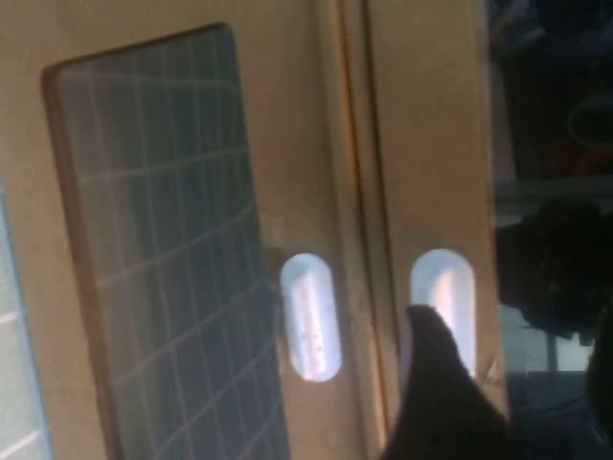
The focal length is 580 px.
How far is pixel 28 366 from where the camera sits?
23.0cm

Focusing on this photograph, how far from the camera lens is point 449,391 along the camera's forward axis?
0.084 metres

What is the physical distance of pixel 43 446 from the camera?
0.762 feet

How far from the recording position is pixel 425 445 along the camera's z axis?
0.072 metres

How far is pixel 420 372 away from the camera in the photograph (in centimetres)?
9.0

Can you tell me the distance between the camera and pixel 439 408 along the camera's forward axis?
0.262ft
